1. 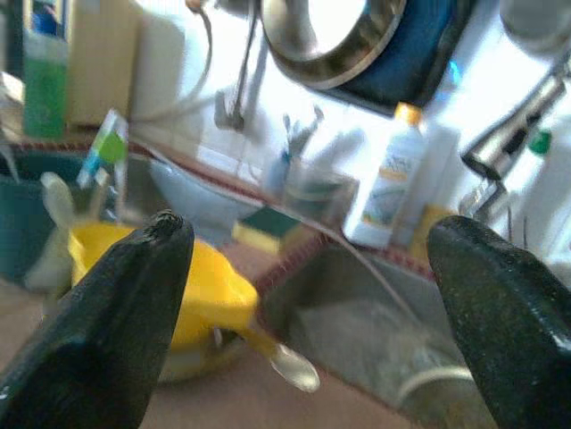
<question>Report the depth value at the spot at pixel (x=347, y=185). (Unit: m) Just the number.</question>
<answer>0.571</answer>
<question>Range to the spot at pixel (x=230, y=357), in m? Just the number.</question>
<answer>0.245</answer>
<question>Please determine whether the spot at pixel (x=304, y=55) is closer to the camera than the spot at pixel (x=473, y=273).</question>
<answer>No.</answer>
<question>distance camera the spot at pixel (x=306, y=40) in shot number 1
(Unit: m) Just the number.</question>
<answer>0.576</answer>
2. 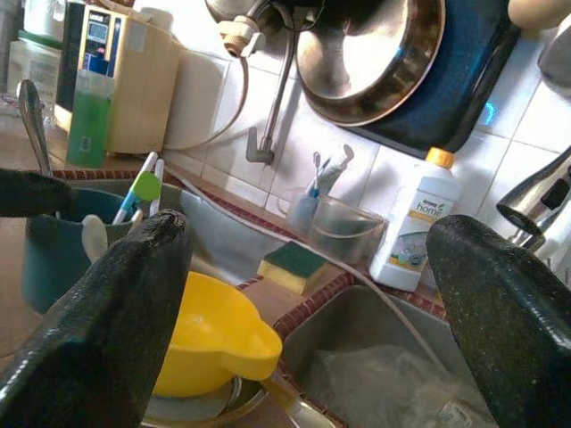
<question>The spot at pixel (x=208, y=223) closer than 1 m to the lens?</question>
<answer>Yes.</answer>
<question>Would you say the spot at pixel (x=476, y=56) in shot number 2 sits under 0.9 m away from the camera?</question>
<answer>Yes.</answer>
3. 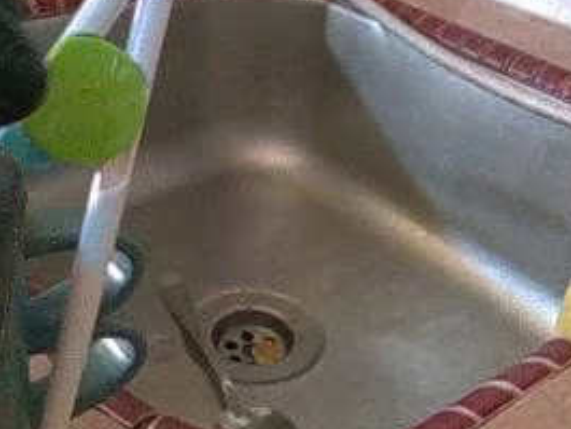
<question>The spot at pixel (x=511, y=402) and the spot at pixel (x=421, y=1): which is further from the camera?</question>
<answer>spot at pixel (x=421, y=1)</answer>
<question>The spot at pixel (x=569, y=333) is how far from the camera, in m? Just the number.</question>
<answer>0.299</answer>
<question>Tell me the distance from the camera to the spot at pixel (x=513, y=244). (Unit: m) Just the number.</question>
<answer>0.529</answer>
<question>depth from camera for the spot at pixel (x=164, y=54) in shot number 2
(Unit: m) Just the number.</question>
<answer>0.767</answer>
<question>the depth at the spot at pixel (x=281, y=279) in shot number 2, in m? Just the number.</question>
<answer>0.464</answer>
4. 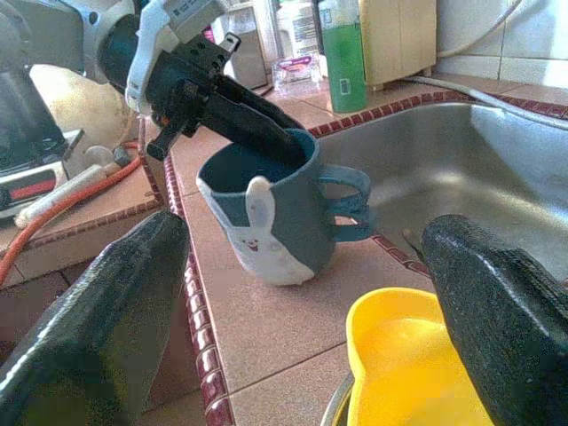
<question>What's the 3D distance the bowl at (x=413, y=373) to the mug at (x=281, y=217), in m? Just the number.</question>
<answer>0.106</answer>
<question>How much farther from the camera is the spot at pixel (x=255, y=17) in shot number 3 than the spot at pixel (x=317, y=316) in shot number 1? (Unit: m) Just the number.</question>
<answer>0.117</answer>
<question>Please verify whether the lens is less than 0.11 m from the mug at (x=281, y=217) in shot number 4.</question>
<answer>No.</answer>
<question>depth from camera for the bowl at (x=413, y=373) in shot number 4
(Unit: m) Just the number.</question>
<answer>0.141</answer>
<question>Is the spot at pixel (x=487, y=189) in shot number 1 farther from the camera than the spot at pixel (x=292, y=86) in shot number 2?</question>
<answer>No.</answer>
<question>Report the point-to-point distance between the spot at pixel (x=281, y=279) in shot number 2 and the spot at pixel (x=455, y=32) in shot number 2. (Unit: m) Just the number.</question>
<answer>0.433</answer>
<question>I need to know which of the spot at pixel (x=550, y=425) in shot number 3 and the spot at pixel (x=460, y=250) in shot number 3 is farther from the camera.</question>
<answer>spot at pixel (x=460, y=250) in shot number 3</answer>
